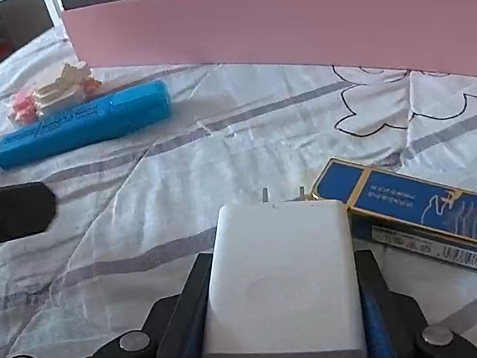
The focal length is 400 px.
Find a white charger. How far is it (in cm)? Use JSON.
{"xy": [284, 307], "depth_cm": 9.2}
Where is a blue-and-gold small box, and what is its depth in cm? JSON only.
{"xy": [464, 228], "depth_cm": 10.8}
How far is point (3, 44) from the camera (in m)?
1.84
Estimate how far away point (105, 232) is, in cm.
14.0
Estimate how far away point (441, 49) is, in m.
0.19
